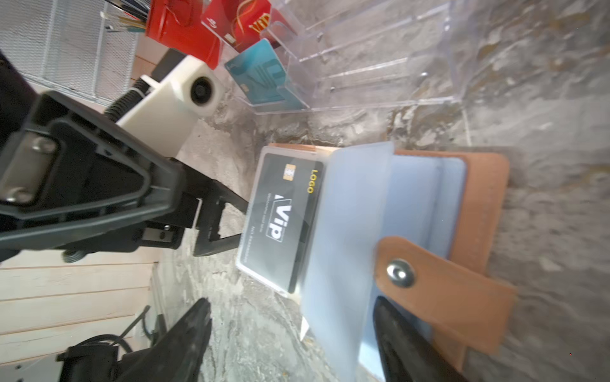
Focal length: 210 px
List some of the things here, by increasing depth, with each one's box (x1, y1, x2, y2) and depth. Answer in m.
- clear plastic organizer: [240, 0, 489, 114]; 0.163 m
- blue vip card: [225, 39, 304, 110]; 0.181 m

